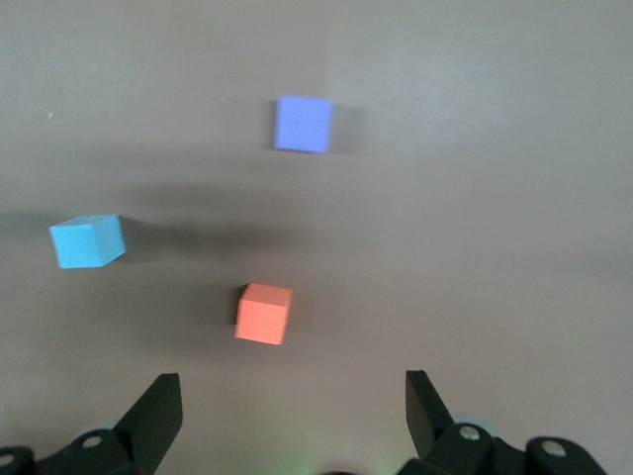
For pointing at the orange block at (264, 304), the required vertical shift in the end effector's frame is down.
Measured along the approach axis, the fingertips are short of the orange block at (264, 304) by 35.4 cm.
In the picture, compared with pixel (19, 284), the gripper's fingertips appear lower.
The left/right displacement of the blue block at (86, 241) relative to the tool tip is 29.1 cm left.
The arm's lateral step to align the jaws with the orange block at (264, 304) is 6.0 cm left.
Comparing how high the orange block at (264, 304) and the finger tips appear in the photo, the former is higher.
